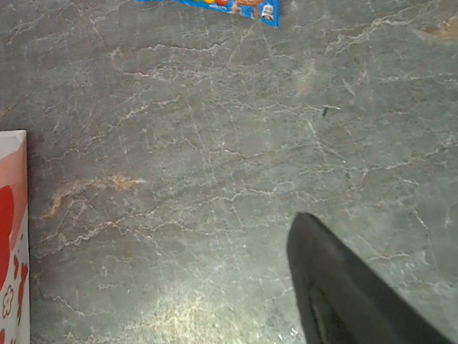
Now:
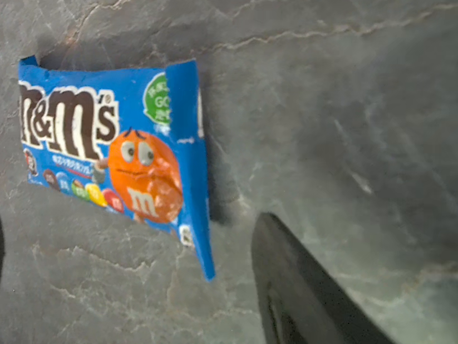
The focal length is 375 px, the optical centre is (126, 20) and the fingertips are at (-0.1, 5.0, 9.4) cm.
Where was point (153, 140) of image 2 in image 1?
out of view
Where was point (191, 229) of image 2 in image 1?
[272, 7]
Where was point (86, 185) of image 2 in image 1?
out of view
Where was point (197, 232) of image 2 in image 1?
[275, 9]
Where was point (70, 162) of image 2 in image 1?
out of view
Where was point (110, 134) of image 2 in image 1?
out of view
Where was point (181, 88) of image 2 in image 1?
out of view
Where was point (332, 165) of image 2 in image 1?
out of view
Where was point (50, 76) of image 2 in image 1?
out of view
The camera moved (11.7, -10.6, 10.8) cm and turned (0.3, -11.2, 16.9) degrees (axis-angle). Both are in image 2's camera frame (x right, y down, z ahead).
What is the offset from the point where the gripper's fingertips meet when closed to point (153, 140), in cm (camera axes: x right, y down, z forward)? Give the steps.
Same point in image 1: out of view, so can't triangulate
Estimated depth ≈ 12.7 cm
Right of the camera ≈ 0.9 cm
Down from the camera ≈ 3.8 cm
Offset = (right, down, depth) - fingertips = (0.9, 3.8, 12.7) - (-0.1, 5.0, 9.4) = (1.0, -1.2, 3.3) cm
Between the fingers? no
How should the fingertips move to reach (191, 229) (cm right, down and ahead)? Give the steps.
Same point in image 1: (272, 7)
Lens distortion: small
With the camera's turn undone = (272, 7) rotated by (-0.3, 11.2, -16.9) degrees = (352, -50)
Parallax in y = -50 - 229 = -279 px
Pixels from centre = -50 - 20 = -70 px
Depth = (focal length * move down - pixels from centre * move ahead) / parallax = (375 * (-10.6) - (-70) * 10.8) / (-279) = (-3975 - (-756)) / (-279) = -3219 / (-279) = 11.5 cm
Right of the camera ≈ 2.0 cm
Down from the camera ≈ 6.0 cm
Offset = (right, down, depth) - fingertips = (2.0, 6.0, 11.5) - (-0.1, 5.0, 9.4) = (2.1, 1.0, 2.1) cm
Between the fingers? maybe
